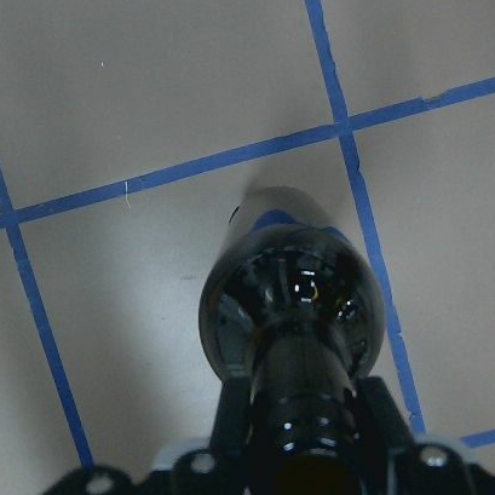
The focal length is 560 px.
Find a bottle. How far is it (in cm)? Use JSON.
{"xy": [291, 310], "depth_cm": 18.6}
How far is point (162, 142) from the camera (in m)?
0.39
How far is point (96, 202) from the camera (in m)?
0.39
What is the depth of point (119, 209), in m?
0.39
